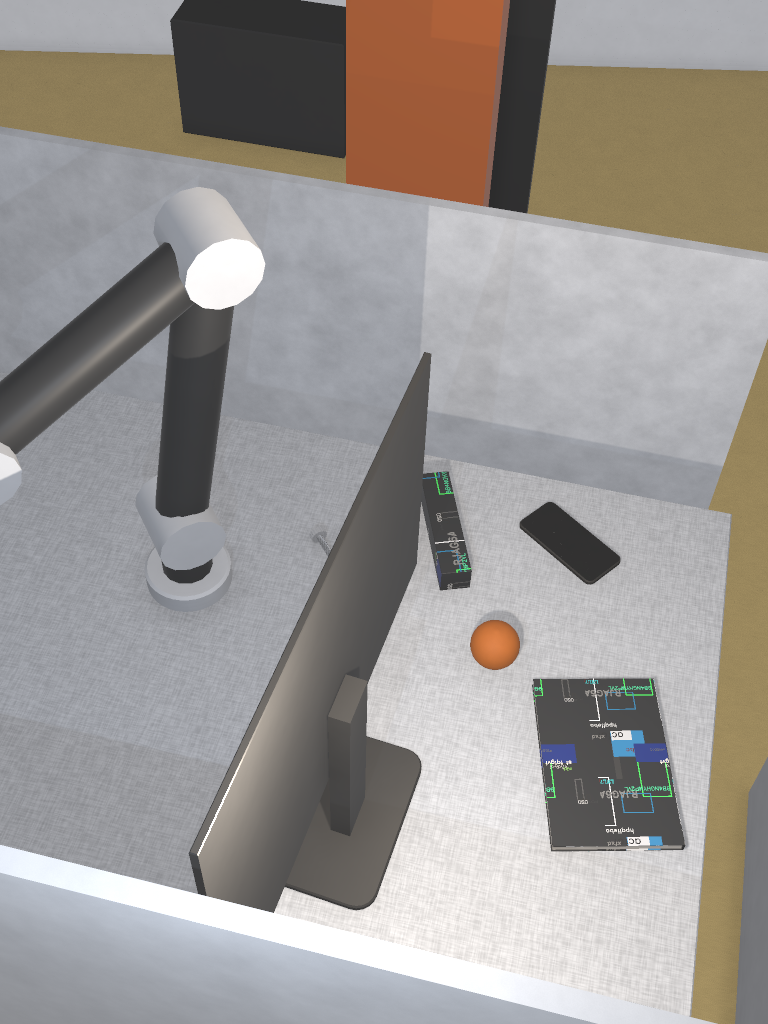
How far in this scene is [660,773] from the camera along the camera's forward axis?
5.115 ft

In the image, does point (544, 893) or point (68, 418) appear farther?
point (68, 418)

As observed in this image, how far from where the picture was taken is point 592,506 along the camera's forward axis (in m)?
1.857

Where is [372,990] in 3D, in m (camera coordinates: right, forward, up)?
(-0.008, 0.902, -0.349)

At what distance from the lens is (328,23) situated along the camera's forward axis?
3.577 m

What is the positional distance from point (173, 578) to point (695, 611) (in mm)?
730

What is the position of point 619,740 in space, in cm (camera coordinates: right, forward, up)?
(30.3, 158.8, -29.4)

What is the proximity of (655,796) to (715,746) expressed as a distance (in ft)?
3.428

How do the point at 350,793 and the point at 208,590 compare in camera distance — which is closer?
the point at 350,793

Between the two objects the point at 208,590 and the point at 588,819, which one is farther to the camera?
the point at 208,590

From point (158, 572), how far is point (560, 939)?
2.361ft

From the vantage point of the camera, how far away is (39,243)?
2143 millimetres

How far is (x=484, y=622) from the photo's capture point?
1.653 m

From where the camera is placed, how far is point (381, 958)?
869 mm

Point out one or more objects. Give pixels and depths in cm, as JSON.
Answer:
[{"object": "bolt", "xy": [320, 538], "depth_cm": 178.6}, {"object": "box", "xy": [445, 532], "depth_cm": 176.7}]

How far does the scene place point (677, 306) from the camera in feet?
6.296

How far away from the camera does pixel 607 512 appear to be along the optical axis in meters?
1.850

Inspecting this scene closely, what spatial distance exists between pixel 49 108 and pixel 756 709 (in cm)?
284.7
